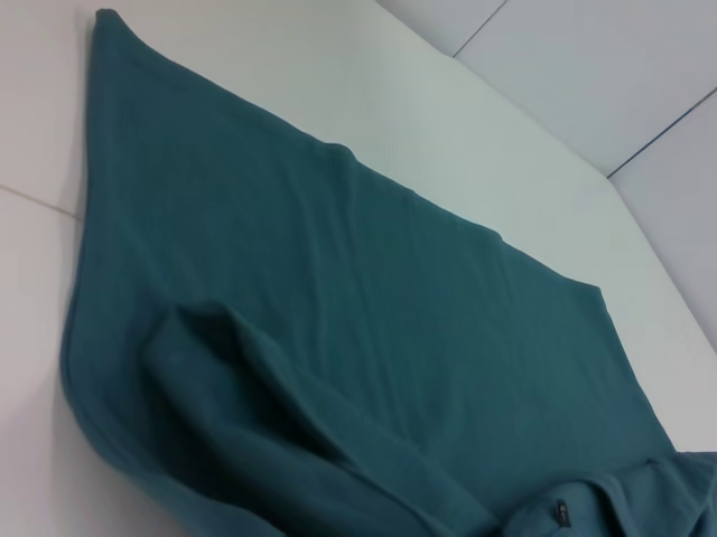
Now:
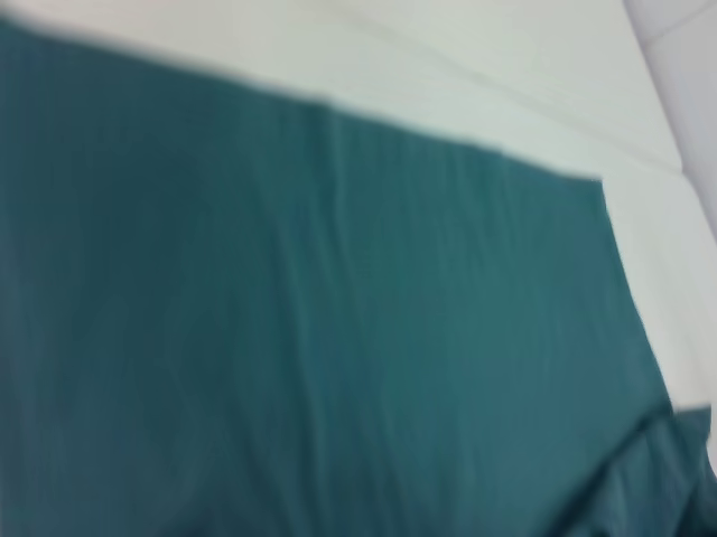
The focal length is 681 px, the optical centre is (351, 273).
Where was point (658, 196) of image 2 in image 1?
out of view
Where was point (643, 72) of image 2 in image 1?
out of view
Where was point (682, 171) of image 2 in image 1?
out of view
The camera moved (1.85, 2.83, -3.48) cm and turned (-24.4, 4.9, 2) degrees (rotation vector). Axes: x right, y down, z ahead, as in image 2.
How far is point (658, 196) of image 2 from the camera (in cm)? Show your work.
Same point in image 1: out of view, so can't triangulate
Estimated depth: about 77.1 cm
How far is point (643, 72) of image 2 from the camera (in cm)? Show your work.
Same point in image 1: out of view, so can't triangulate
Estimated depth: about 91.2 cm
